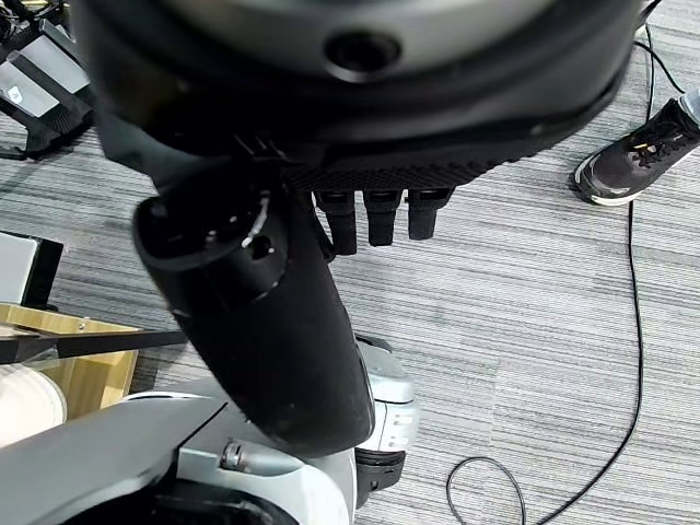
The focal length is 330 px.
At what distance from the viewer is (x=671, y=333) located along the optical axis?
0.574 metres

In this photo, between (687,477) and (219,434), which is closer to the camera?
(219,434)

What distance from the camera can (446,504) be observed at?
0.565 meters

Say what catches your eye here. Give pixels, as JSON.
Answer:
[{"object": "grey striped floor", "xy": [525, 327]}]

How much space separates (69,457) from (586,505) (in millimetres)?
740

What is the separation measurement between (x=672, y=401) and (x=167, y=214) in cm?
80.2

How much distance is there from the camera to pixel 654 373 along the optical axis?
0.567 m

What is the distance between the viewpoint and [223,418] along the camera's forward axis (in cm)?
12.8

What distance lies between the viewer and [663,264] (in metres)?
0.592

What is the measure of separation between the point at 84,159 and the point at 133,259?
264 mm

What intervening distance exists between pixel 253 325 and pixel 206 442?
6.9 centimetres

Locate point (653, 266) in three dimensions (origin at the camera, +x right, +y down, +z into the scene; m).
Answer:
(0.546, -0.008, 0.593)

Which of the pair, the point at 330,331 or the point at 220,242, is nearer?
the point at 220,242

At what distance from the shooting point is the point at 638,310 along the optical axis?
0.584 m

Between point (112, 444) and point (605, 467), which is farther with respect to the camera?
point (605, 467)

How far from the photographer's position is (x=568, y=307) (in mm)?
595

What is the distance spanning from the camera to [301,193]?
70 mm

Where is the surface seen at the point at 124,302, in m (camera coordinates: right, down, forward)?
(-0.446, 0.063, 0.662)
